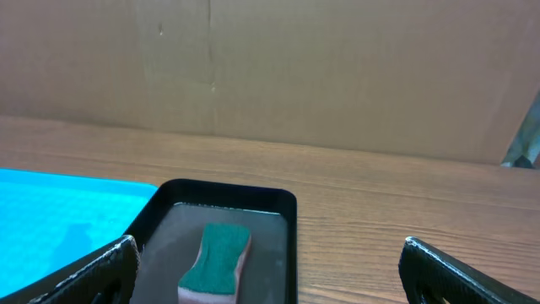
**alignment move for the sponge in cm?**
5.6 left, then 15.1 down

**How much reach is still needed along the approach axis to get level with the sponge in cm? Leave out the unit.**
11.1

